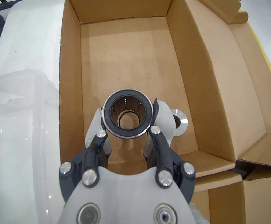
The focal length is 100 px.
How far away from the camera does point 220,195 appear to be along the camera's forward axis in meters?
0.15

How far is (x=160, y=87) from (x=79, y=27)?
220 millimetres

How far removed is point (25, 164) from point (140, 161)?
0.21 meters

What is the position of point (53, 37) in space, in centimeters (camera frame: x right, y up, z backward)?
(-18.7, 16.3, -22.3)

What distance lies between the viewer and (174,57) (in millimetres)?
215

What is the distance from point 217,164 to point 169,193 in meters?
0.12

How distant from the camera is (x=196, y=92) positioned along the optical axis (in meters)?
0.17

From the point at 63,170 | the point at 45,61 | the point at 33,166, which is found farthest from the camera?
the point at 45,61

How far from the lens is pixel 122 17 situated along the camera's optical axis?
0.23m

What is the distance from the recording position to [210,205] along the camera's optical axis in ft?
0.54

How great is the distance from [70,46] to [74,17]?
0.08 meters

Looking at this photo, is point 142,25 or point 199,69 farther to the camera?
point 142,25

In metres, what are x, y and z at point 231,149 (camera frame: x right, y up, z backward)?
(0.126, -0.053, -0.121)

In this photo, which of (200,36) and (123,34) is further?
(123,34)

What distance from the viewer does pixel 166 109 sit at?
0.345 feet

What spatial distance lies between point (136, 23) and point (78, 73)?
176mm

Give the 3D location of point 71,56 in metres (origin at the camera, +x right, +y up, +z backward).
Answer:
(-0.106, 0.087, -0.170)

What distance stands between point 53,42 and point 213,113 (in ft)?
1.14

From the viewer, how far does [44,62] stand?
0.21 m

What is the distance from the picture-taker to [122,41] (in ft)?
0.72

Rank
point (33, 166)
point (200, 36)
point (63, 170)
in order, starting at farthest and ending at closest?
point (33, 166) > point (200, 36) > point (63, 170)

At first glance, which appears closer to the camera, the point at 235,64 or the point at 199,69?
the point at 199,69

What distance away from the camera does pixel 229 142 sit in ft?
0.40
